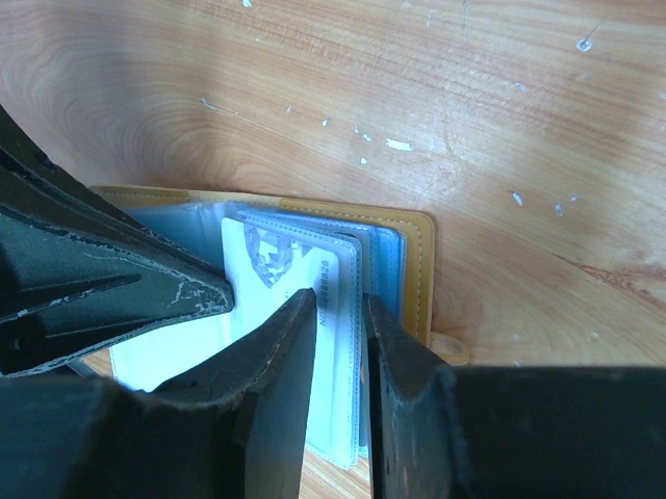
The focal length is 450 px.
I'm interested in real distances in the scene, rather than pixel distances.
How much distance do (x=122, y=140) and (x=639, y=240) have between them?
0.663 ft

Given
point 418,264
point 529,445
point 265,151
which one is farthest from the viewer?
point 265,151

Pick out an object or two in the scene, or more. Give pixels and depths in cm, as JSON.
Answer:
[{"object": "pale card", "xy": [266, 260], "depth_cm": 16.2}]

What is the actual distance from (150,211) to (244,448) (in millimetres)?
145

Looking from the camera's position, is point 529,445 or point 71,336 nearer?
point 529,445

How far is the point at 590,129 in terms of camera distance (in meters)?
0.11

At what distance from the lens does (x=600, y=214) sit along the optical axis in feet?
0.37

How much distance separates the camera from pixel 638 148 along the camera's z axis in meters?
0.10

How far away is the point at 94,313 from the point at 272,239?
7.1 centimetres

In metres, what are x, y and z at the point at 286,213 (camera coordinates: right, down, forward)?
(-0.016, -0.013, 0.161)

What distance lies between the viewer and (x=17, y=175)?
0.14 metres

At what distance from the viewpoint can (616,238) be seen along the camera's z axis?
111mm

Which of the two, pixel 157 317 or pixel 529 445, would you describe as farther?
pixel 157 317

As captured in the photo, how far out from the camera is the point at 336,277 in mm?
149

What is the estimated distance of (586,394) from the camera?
0.105 feet

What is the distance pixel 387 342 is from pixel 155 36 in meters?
0.15

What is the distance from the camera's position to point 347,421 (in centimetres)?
16.6

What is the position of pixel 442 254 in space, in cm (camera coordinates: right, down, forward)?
(3.5, 0.1, 13.9)
